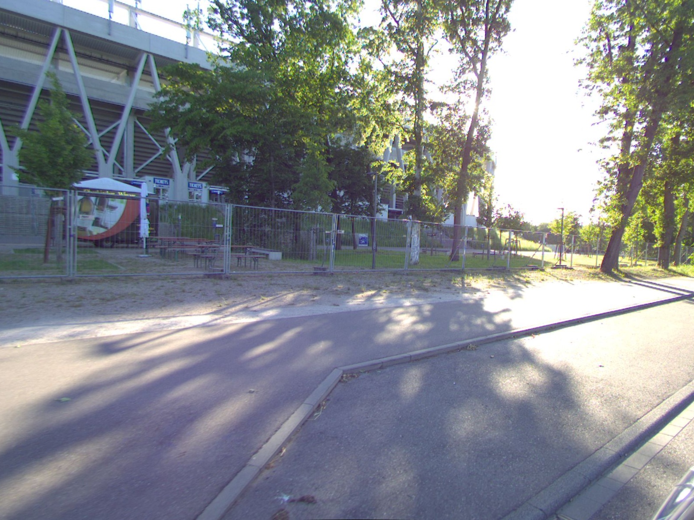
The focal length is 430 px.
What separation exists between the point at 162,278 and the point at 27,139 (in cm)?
632

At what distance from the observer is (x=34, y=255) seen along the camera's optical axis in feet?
54.2

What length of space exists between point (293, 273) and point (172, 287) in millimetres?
5070

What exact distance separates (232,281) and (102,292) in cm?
321

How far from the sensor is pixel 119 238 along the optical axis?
2307 cm

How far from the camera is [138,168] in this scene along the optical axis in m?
57.0

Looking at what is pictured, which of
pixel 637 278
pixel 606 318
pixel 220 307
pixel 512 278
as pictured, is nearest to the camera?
pixel 220 307

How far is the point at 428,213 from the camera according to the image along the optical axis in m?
20.7

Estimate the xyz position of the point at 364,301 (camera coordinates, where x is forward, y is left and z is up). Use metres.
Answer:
(9.12, -0.37, -0.84)

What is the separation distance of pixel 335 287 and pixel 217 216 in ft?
138

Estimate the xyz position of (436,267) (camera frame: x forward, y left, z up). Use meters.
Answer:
(19.96, -4.17, -0.33)

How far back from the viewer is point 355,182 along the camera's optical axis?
30662 millimetres

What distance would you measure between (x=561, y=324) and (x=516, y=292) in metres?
4.00

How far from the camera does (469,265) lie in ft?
71.7

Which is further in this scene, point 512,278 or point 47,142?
point 512,278

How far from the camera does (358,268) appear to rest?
16.9 meters

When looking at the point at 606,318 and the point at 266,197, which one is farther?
the point at 266,197

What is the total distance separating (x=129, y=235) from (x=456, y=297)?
19.5 m

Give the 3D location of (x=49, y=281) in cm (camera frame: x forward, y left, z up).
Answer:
(965, 653, -46)

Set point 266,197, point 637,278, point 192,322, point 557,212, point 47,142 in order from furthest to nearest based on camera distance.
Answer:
point 557,212, point 266,197, point 637,278, point 47,142, point 192,322

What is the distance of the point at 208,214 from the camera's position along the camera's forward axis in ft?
162

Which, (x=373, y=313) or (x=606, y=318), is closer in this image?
(x=373, y=313)

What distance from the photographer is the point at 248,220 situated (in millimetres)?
24922
